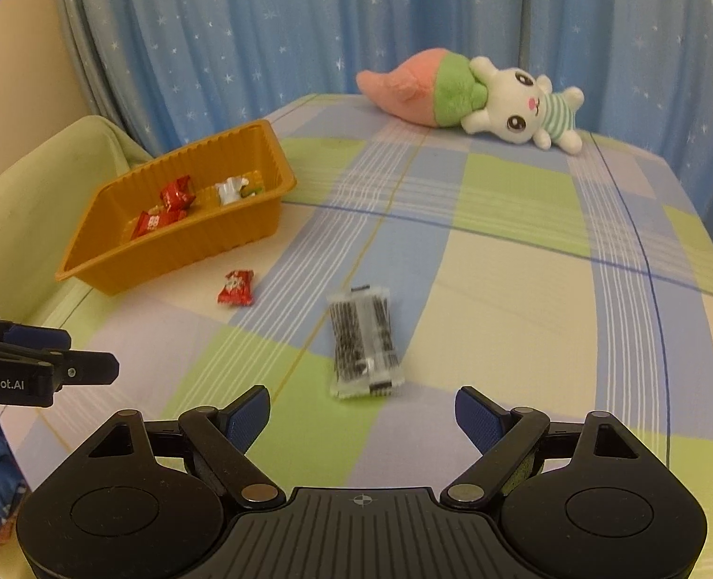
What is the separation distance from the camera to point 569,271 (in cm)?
28.4

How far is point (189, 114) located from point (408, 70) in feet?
2.877

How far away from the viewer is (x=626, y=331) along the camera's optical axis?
0.231 meters

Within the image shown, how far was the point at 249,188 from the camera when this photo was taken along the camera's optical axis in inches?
16.16

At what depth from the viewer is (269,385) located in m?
0.241

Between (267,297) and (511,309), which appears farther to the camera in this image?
(267,297)

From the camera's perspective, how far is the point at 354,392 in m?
0.217

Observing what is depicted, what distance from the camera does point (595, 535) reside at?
0.037 m

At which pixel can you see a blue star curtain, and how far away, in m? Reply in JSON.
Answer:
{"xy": [269, 38], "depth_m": 0.703}

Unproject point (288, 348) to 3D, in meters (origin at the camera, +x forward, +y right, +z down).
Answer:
(0.261, -0.052, 0.044)

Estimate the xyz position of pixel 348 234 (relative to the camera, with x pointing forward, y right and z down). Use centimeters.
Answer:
(34.7, -0.8, -5.4)

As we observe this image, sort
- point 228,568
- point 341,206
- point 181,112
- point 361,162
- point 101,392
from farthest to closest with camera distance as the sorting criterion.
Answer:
point 181,112, point 361,162, point 341,206, point 101,392, point 228,568

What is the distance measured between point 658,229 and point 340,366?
1.356 feet

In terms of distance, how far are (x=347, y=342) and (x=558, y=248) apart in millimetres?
230

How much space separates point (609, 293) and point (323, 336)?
25.8 cm

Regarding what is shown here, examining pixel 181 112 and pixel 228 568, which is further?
pixel 181 112

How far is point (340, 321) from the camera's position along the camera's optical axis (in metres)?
0.250

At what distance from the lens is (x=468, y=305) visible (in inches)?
10.69
